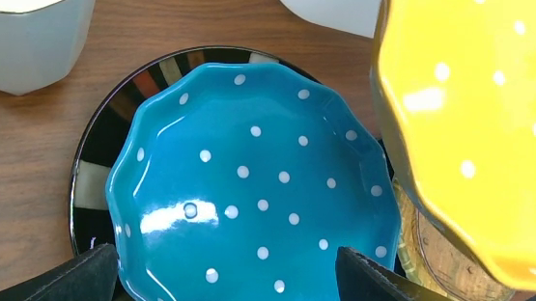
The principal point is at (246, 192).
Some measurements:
[request] Report x, y, z in inches for the white mug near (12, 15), relative to the camera, with axes x right, y down, z forward.
[reply] (-3.5, -2.6, 5.5)
